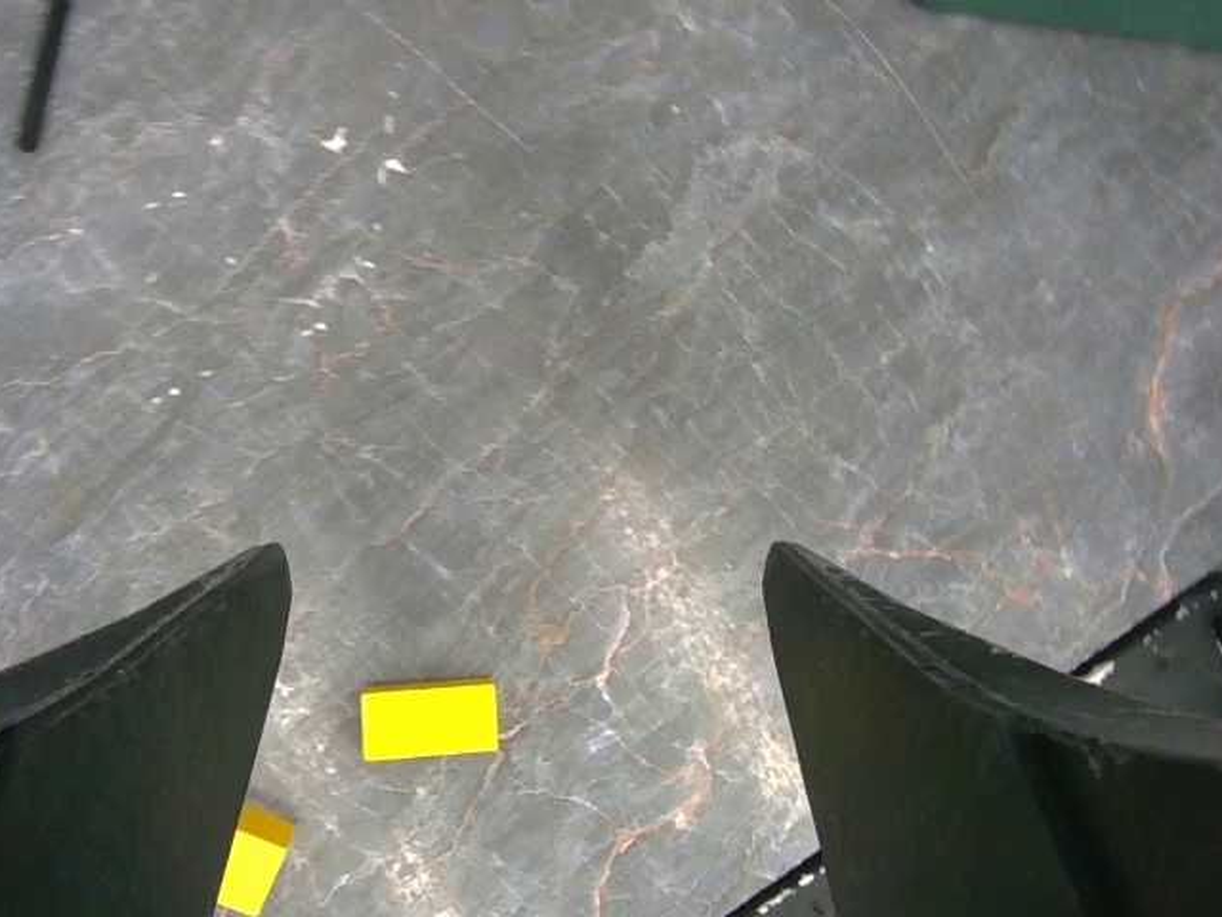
[request] will need to grip the yellow block at pixel 436,717, how wide is it
1) 0.013 m
2) 0.007 m
3) 0.026 m
[reply] 3)
[request] How long is the yellow block at pixel 436,717 please?
1) 0.050 m
2) 0.232 m
3) 0.023 m
4) 0.107 m
[reply] 1)
[request] how far away is the yellow block at pixel 436,717 from the camera in this shot
1) 0.310 m
2) 0.165 m
3) 0.046 m
4) 0.087 m
[reply] 1)
